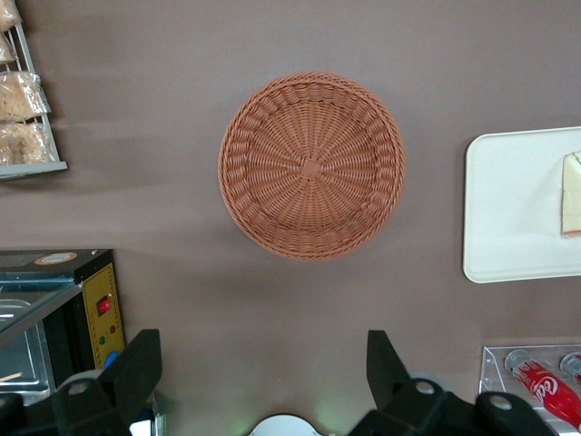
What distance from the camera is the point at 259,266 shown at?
0.646 meters

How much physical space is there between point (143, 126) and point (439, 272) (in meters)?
0.583

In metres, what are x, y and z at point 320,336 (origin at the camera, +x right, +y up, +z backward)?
(0.052, -0.219, -0.677)

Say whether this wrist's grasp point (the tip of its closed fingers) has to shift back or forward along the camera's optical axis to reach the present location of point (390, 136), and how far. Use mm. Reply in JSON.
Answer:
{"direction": "forward", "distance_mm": 373}

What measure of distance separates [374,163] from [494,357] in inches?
17.85

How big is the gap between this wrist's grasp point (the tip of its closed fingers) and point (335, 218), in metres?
0.460

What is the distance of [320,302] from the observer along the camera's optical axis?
0.662 meters

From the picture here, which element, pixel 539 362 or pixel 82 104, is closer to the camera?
pixel 82 104

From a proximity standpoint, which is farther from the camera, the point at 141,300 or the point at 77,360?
the point at 141,300

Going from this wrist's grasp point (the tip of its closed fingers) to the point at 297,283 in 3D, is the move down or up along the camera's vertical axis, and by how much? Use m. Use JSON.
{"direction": "down", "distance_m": 0.061}

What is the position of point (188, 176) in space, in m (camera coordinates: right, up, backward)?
(-0.182, 0.080, -0.611)

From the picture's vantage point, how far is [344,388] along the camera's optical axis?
70.2cm

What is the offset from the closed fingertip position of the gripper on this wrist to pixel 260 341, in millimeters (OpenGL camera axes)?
(-50, -176, -516)

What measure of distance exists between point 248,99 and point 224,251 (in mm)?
269

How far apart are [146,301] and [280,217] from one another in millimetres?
304

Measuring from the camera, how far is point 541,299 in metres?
0.657

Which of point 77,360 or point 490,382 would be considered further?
point 490,382

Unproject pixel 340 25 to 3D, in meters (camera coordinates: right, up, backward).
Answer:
(0.076, 0.312, -0.556)

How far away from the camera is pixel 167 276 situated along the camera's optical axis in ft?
2.138

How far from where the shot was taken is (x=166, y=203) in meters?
0.622

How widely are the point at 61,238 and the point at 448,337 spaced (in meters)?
0.749

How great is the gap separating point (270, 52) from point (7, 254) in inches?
22.55

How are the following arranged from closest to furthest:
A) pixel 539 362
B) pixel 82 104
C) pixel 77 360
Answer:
pixel 77 360, pixel 82 104, pixel 539 362

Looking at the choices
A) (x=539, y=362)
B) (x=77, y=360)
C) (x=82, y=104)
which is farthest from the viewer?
(x=539, y=362)

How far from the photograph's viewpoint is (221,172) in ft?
1.818

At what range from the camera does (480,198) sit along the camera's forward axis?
2.013 ft

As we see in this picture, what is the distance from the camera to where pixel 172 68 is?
0.572m
